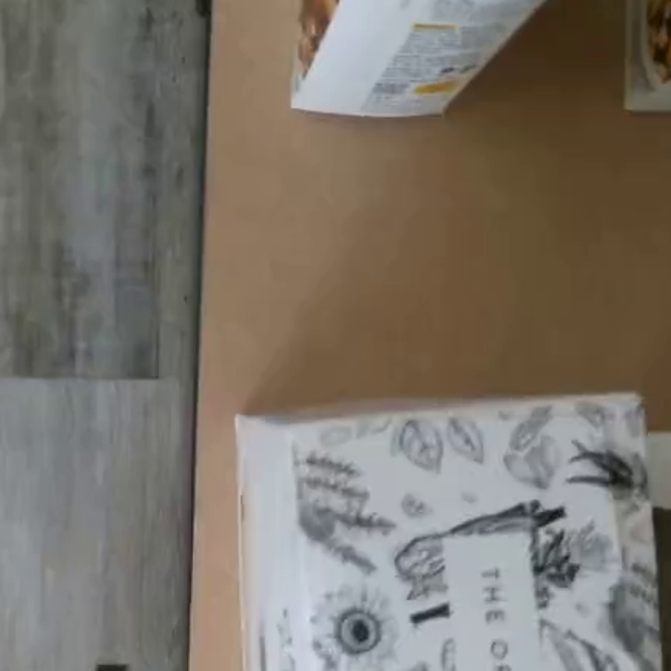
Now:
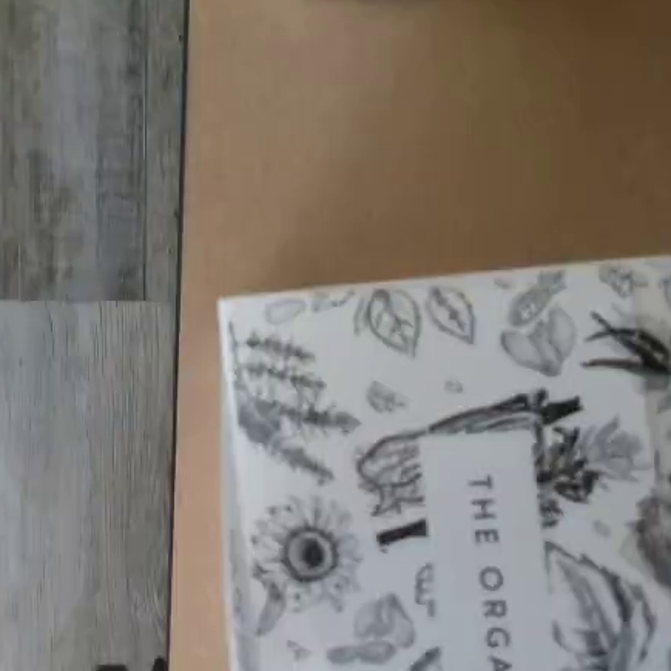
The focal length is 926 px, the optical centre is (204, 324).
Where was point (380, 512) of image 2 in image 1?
[413, 598]
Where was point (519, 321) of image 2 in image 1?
[518, 446]
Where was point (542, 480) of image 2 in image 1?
[536, 571]
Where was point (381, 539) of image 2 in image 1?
[414, 619]
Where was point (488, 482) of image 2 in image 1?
[496, 573]
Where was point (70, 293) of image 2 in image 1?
[89, 371]
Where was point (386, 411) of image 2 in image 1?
[416, 516]
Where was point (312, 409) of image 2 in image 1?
[358, 515]
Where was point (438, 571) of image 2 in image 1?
[458, 644]
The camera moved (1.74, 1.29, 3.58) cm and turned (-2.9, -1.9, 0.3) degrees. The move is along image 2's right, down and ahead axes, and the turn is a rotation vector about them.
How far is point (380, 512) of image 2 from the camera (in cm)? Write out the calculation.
Same point in image 1: (413, 598)
Lens distortion: small
Without the rotation = (413, 598) rotated by (2.9, 1.9, -0.3) degrees = (444, 549)
Parallax in x = 444 − 380 = 64 px
Pixels from centre = 444 − 204 = 240 px
Depth = (focal length × move right − pixels from centre × move ahead) ÷ parallax = (926 × 1.74 − 240 × 3.58) ÷ 64 = (1611.24 − 859.2) ÷ 64 = 752.04 ÷ 64 = 11.8 cm
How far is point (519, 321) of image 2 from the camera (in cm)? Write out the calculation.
Same point in image 1: (518, 446)
Lens distortion: small
Without the rotation = (518, 446) rotated by (2.9, 1.9, -0.3) degrees = (551, 398)
Parallax in y = 398 − 321 = 77 px
Pixels from centre = 398 − 324 = 74 px
Depth = (focal length × move down − pixels from centre × move ahead) ÷ parallax = (926 × 1.29 − 74 × 3.58) ÷ 77 = (1194.54 − 264.92) ÷ 77 = 929.62 ÷ 77 = 12.1 cm
